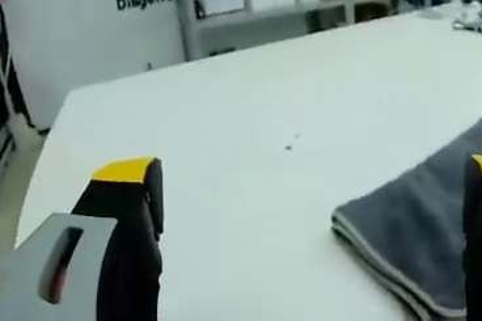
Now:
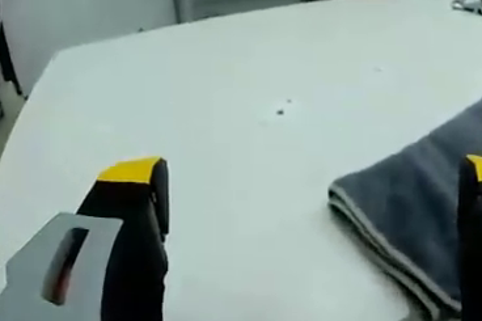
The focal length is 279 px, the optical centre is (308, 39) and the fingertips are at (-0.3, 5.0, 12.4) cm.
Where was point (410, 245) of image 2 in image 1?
[404, 261]
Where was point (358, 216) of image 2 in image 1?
[358, 238]
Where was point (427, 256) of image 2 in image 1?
[419, 269]
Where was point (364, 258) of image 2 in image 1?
[364, 275]
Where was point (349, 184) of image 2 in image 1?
[349, 210]
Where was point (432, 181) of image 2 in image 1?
[426, 204]
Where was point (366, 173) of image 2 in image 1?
[365, 199]
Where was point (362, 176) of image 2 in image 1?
[361, 202]
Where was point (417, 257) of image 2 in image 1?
[409, 271]
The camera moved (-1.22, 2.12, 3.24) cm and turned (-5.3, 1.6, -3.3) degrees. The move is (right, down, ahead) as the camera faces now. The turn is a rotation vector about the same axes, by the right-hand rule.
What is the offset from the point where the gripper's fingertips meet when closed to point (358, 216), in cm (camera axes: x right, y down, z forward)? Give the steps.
In image 1: (358, 238)
Lens distortion: large, but it has little effect on this depth
Corrected for the turn = (358, 238) rotated by (5.3, -1.6, 3.3) degrees = (337, 203)
Parallax in x = 337 − 358 = -21 px
Pixels from centre = 337 − 308 = 29 px
Depth = (focal length × move right − pixels from centre × move ahead) ÷ parallax = (279 × (-1.22) − 29 × 3.24) ÷ (-21) = (-340.38 − 93.96) ÷ (-21) = -434.34 ÷ (-21) = 20.7 cm
Right of the camera ≈ 4.4 cm
Down from the camera ≈ 15.7 cm
Offset = (right, down, depth) − fingertips = (4.4, 15.7, 20.7) − (-0.3, 5.0, 12.4) = (4.7, 10.7, 8.3) cm
Between the fingers? no
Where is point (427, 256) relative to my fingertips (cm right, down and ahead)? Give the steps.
In image 1: (419, 269)
Lens distortion: too large to triangulate
Depth ≈ 15.1 cm
Right of the camera ≈ 9.2 cm
Down from the camera ≈ 16.7 cm
Offset = (right, down, depth) − fingertips = (9.2, 16.7, 15.1) − (-0.3, 5.0, 12.4) = (9.5, 11.7, 2.7) cm
Between the fingers? no
